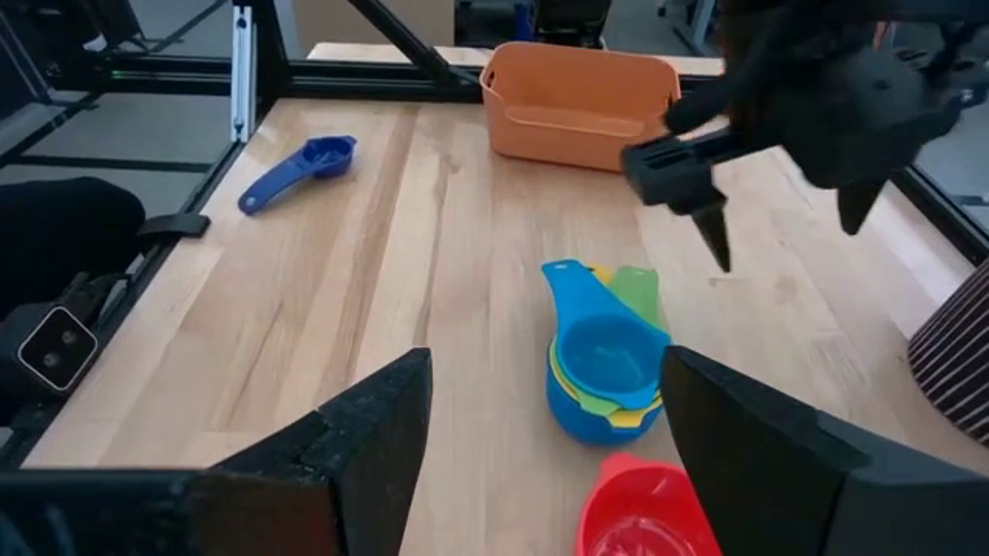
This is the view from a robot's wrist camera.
In gripper terms, how much left/right and up/down until the tool tip points at the red bowl seen at <643, 518> (meters)? A rough figure will do. Format: JSON Count right and down as positive.
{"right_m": 0.07, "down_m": 0.17}
left shift needed to align gripper with the blue measuring cup seen at <609, 345>? Format: JSON
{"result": false}
